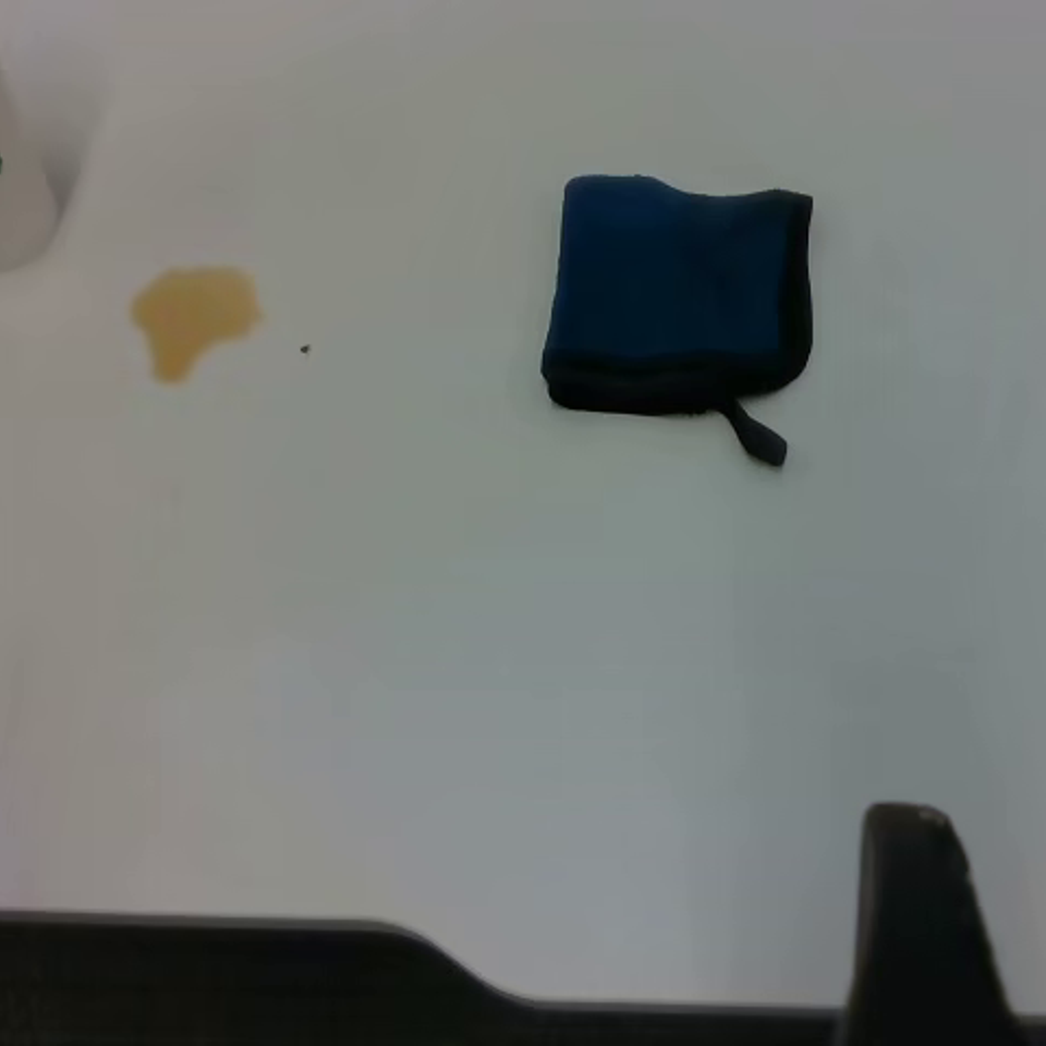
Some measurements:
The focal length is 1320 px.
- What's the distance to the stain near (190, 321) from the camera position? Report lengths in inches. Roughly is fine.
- The stain near (190, 321) sits about 23 in away.
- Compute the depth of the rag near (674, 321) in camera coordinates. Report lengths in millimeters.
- Looks like 559 mm.
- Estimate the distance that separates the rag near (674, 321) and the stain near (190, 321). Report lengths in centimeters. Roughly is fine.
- My estimate is 21 cm.
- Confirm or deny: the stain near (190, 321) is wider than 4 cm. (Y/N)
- Y
